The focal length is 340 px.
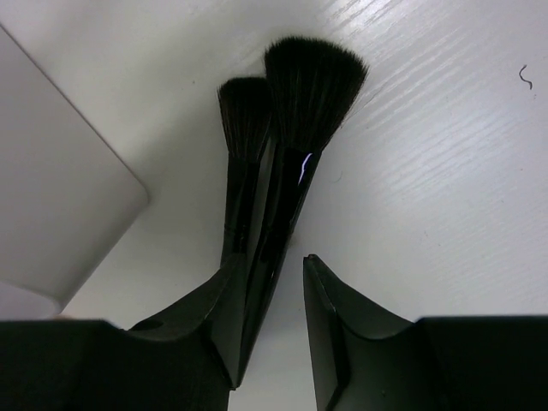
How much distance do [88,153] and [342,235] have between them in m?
0.114

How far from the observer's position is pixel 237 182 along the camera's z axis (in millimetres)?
144

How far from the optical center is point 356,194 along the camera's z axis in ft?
0.495

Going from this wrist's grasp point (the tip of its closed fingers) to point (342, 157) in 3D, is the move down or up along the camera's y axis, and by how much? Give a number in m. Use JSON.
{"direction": "up", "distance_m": 0.044}

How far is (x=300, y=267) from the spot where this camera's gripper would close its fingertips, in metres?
0.026

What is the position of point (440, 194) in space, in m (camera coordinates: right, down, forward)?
(0.071, -0.007, 0.149)

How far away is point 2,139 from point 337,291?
0.360ft

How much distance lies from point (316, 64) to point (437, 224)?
92 mm

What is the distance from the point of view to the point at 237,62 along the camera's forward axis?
128 millimetres

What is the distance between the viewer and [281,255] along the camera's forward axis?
0.157 m

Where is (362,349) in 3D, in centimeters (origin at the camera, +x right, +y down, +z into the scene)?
(1.3, 2.3, 5.4)

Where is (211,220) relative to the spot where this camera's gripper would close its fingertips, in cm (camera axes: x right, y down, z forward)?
(-3.0, -1.6, 1.1)

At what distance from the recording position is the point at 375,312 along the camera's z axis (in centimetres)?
8.2

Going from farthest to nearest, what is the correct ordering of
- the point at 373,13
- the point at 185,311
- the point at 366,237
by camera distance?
the point at 366,237 > the point at 373,13 > the point at 185,311

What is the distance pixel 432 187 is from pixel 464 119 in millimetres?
30

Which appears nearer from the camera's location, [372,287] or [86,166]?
[86,166]

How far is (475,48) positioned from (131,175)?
0.147 m

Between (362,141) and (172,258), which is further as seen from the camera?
(172,258)

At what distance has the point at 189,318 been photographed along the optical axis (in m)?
0.078

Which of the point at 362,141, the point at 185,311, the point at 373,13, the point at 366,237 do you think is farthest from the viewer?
the point at 366,237

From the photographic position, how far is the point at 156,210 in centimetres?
15.9

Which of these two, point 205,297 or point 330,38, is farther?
point 330,38

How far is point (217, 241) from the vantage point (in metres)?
0.165

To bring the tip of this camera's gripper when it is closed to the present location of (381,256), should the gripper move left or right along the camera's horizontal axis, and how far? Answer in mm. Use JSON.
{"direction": "right", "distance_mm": 52}

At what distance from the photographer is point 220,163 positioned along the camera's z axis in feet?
0.482

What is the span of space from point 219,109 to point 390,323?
0.104 meters

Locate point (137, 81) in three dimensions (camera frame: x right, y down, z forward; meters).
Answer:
(-0.057, -0.051, 0.133)
